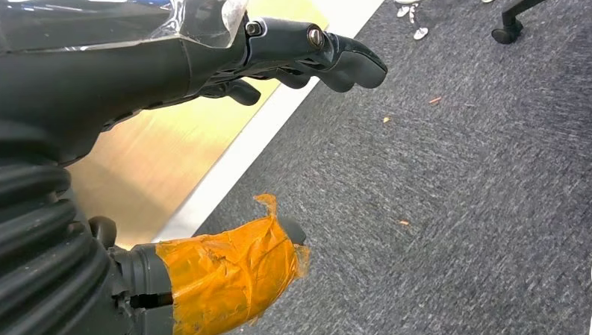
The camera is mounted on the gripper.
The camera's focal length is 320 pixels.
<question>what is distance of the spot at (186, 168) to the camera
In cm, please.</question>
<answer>roughly 83.4 cm</answer>
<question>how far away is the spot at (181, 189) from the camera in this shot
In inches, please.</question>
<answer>roughly 33.8 in</answer>
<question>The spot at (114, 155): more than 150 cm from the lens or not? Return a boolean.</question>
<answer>false</answer>
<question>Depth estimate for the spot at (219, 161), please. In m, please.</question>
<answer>roughly 0.846 m</answer>
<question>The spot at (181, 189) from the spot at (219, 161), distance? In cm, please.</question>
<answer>roughly 12.7 cm</answer>
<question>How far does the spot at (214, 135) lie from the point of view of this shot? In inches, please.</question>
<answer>roughly 31.9 in</answer>
